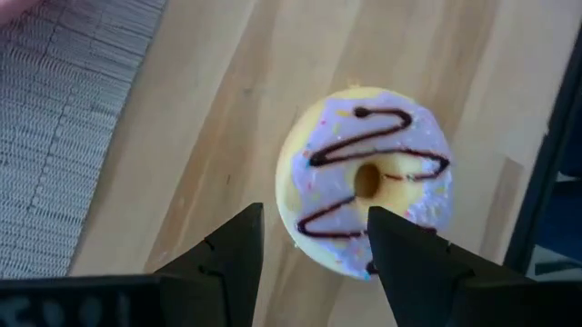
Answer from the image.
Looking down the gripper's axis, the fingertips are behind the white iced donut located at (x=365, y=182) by 0.032 m.
